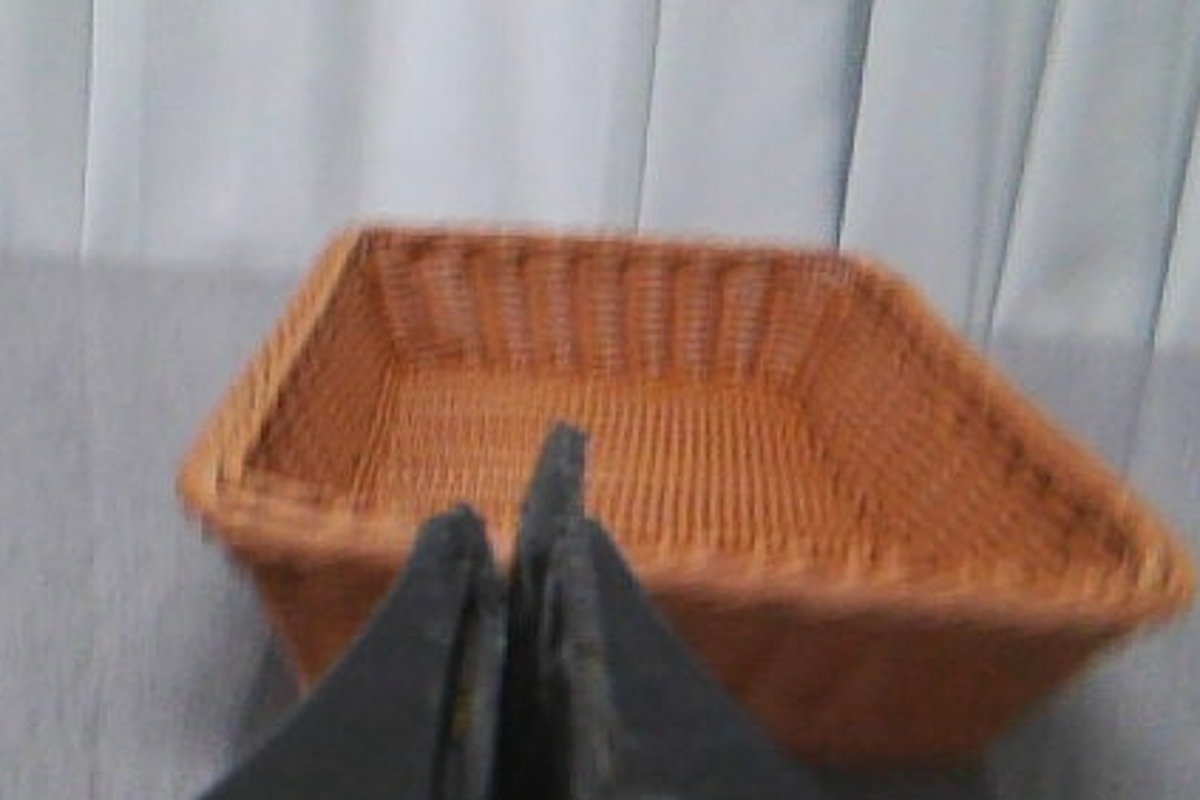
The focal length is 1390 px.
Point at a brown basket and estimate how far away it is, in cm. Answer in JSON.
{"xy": [860, 526], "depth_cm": 47.7}
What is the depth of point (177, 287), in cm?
76.5
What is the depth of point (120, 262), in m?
0.809
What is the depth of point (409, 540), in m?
0.301
